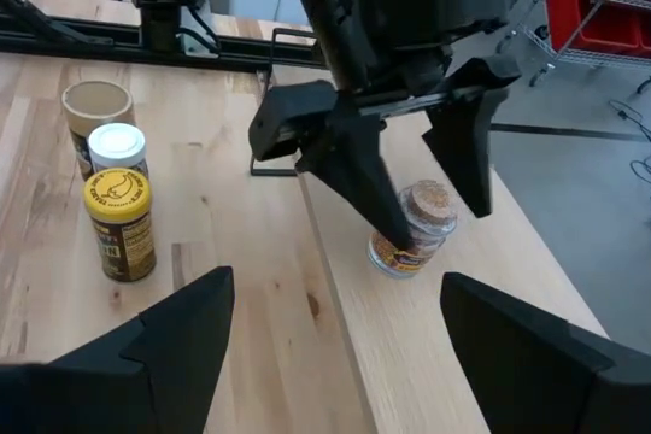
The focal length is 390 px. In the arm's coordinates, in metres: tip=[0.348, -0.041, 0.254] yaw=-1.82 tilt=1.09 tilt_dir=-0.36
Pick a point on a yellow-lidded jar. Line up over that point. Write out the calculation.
Yellow-lidded jar: pixel (118, 223)
Spot straight below the gripper: below the image
Offset right in the image ≈ -0.122 m
Offset up in the image ≈ 0.137 m
Image right, in the arm's axes = (cos(yaw), sin(yaw)) = (cos(-1.82), sin(-1.82)) = (-0.247, -0.969)
Image up, in the arm's axes = (-sin(yaw), cos(yaw)) = (0.969, -0.247)
Move = offset right * image right + offset up * image up = -0.122 * (-0.247, -0.969) + 0.137 * (0.969, -0.247) = (0.163, 0.084) m
Target = tip + move = (0.348, -0.041) + (0.163, 0.084) = (0.511, 0.043) m
Length of the move = sqrt(0.163^2 + 0.084^2) = 0.183 m
Lined up before the move (within 0.02 m)? 0.183 >= 0.02, so no
